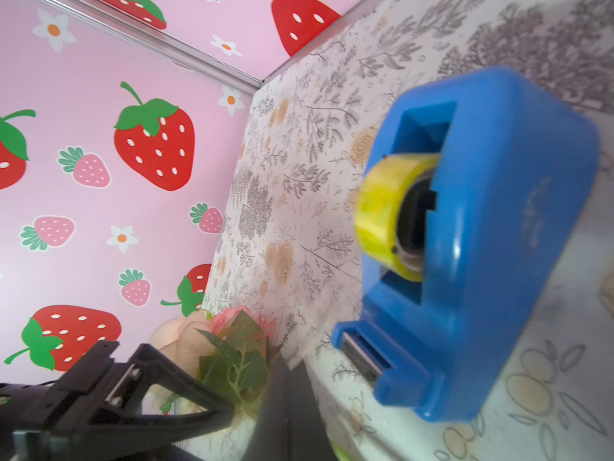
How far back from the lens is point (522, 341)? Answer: 4.0 inches
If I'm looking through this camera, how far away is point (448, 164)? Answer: 3.2 inches
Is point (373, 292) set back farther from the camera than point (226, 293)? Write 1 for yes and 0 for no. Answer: 0
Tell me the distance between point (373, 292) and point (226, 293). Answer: 15.5 inches
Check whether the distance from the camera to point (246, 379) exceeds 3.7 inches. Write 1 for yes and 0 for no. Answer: 1
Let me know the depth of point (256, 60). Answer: 19.8 inches
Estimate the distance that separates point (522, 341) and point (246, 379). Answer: 7.0 inches
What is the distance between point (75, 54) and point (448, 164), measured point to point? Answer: 27.4 inches
